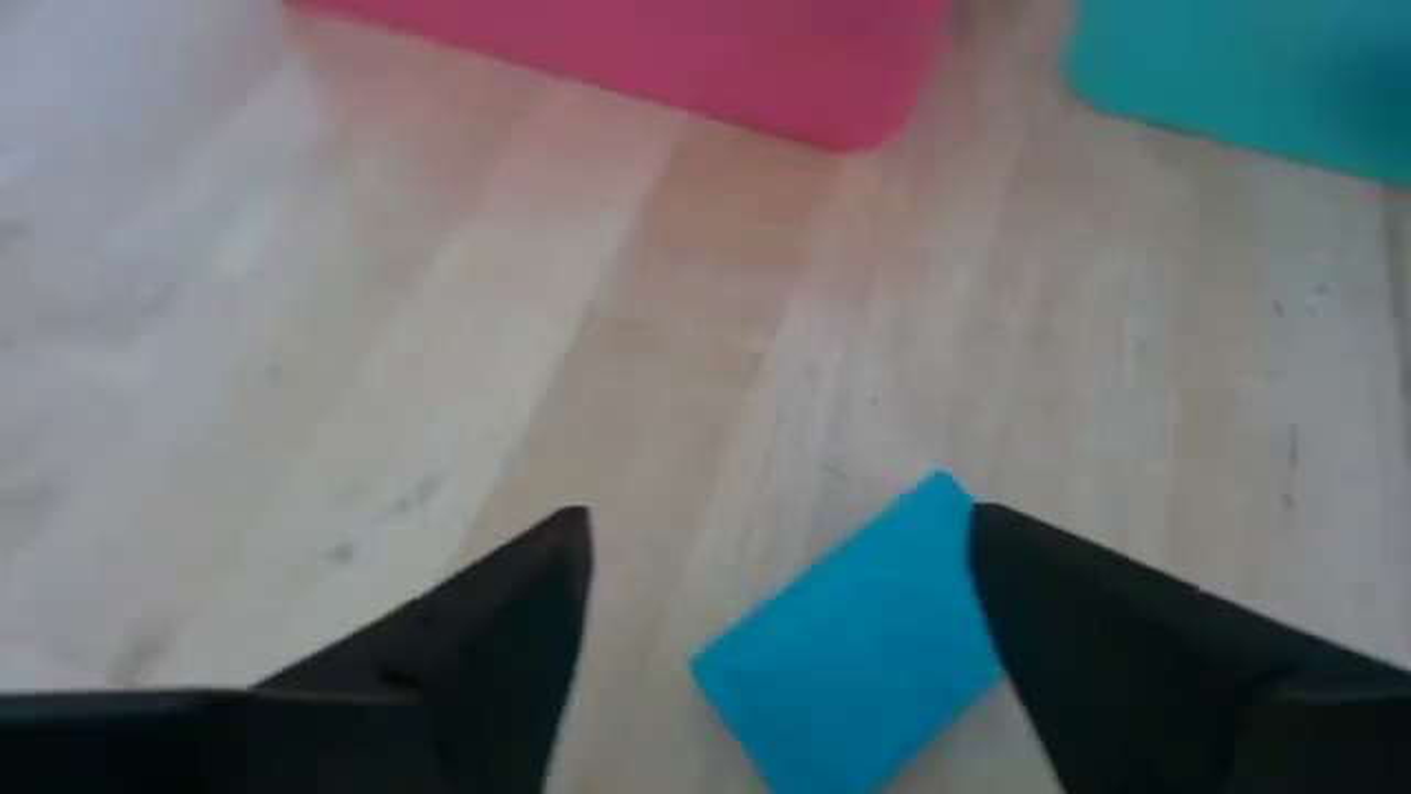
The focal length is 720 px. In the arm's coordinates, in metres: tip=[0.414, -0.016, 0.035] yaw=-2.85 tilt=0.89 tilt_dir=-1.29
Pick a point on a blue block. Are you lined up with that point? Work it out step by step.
Blue block: at (858, 642)
Where the gripper would land if lowered vertically: (762, 594)
Gap right in the image ≈ 0.018 m
Gap up in the image ≈ -0.010 m
Image right, in the arm's axes = (cos(yaw), sin(yaw)) = (cos(-2.85), sin(-2.85)) = (-0.958, -0.287)
Image up, in the arm's axes = (-sin(yaw), cos(yaw)) = (0.287, -0.958)
Move = gap right · image right + gap up · image up = 0.018 · (-0.958, -0.287) + (-0.010) · (0.287, -0.958) = (-0.020, 0.004) m
Goal = tip + move = (0.414, -0.016) + (-0.020, 0.004) = (0.394, -0.012) m
Length of the move = √((-0.020)² + 0.004²) = 0.02040 m
Lined up (within 0.02 m)? 0.02040 ≥ 0.02, so no
